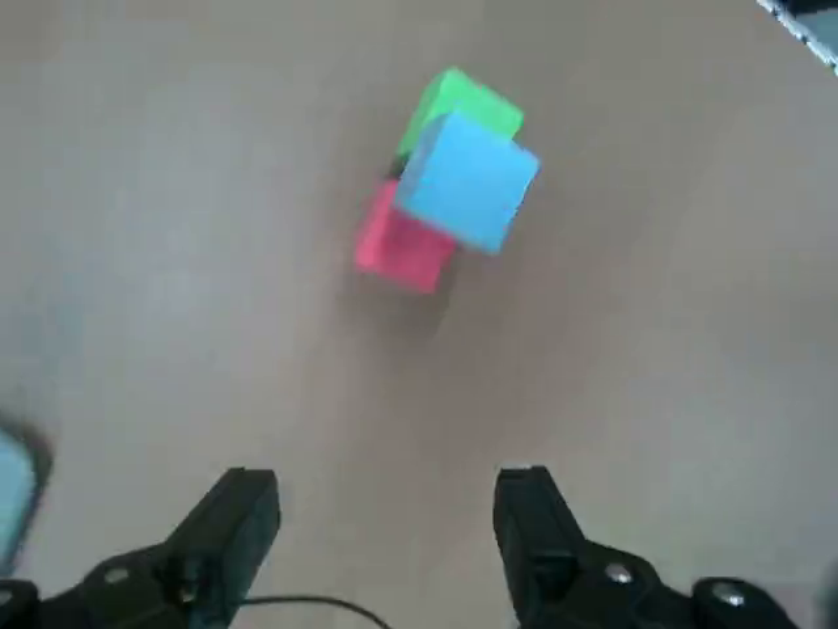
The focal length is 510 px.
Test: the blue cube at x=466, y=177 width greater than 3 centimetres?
yes
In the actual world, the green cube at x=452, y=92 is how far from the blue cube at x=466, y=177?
8.0 centimetres
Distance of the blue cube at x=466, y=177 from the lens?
29.2 centimetres
